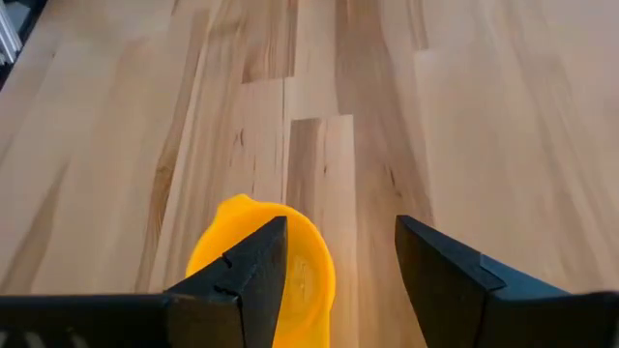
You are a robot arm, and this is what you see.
<question>Does the camera see the surface at (x=21, y=306) at a greater distance than the surface at (x=24, y=58)?</question>
<answer>No.</answer>
<question>How far off is the surface at (x=339, y=25) from whoever took this picture, in inches?</question>
<answer>9.9 inches.</answer>
<question>From where this photo was taken, how far away is the surface at (x=22, y=119), in inches?</question>
<answer>11.6 inches.</answer>
<question>which of the surface at (x=399, y=313) and the surface at (x=178, y=161) does the camera see from farther away</question>
<answer>The surface at (x=178, y=161).</answer>
<question>Measure the straight-line distance from the surface at (x=399, y=313) to the surface at (x=22, y=119). (in inches)</question>
<answer>14.6 inches.</answer>
<question>Give me the depth of the surface at (x=494, y=252). (in inches)</question>
<answer>6.4 inches.</answer>
<question>Please give distance of the surface at (x=339, y=25) from the surface at (x=178, y=161). (in inches)</question>
<answer>6.5 inches.</answer>
